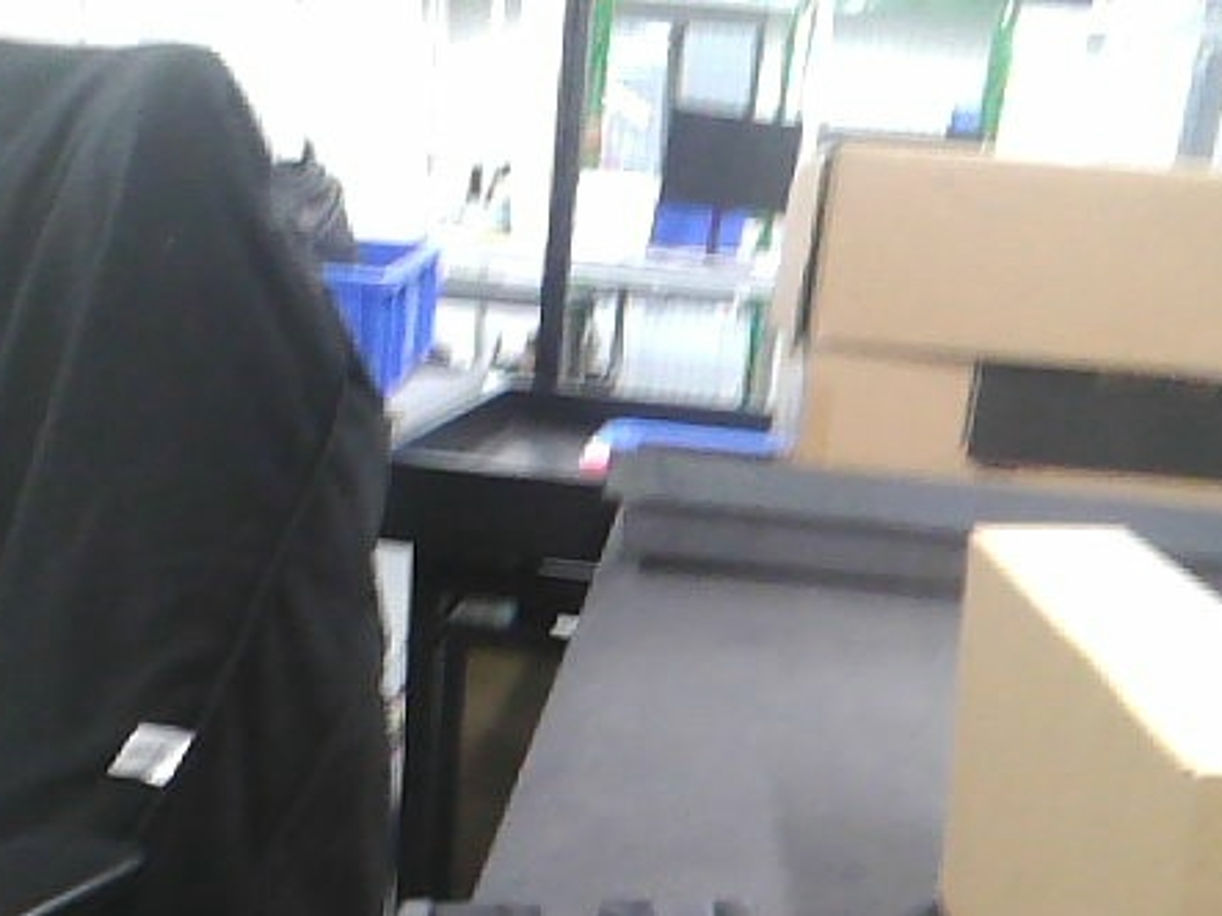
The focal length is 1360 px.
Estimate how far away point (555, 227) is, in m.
1.986
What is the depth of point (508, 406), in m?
1.969
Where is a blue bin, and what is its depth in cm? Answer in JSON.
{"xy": [387, 291], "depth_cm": 164.3}
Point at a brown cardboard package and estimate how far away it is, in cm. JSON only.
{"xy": [950, 269], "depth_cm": 92.7}
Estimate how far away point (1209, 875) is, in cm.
28.6
